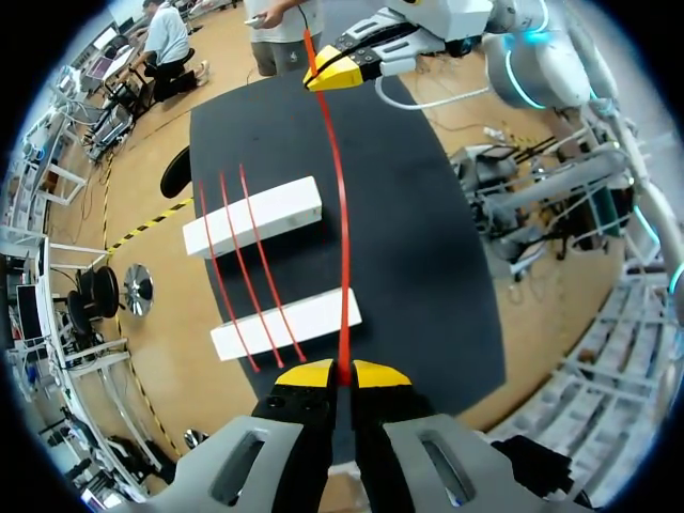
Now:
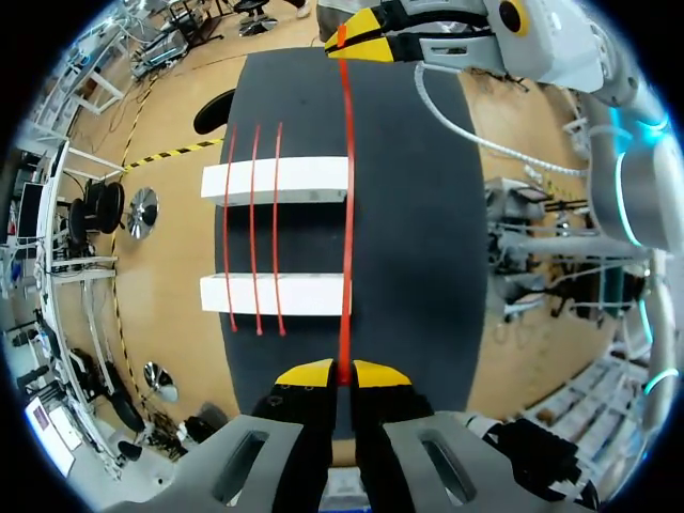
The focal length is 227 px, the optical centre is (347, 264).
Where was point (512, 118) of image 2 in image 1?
[456, 87]
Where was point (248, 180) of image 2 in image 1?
[227, 226]
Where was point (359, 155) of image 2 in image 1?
[323, 170]
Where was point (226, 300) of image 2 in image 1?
[240, 345]
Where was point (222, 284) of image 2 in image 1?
[232, 330]
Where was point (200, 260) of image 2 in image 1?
[206, 320]
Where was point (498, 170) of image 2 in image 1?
[459, 141]
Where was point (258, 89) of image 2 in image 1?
[210, 139]
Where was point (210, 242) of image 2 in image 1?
[210, 298]
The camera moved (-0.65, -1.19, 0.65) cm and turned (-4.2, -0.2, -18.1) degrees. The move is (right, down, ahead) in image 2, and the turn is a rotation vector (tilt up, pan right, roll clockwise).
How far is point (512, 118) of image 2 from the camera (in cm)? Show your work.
In image 1: (456, 87)
Lens distortion: too large to triangulate
Depth by eye ≈ 138.4 cm
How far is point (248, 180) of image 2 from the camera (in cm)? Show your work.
In image 1: (227, 226)
Lens distortion: too large to triangulate
Depth by eye ≈ 35.5 cm
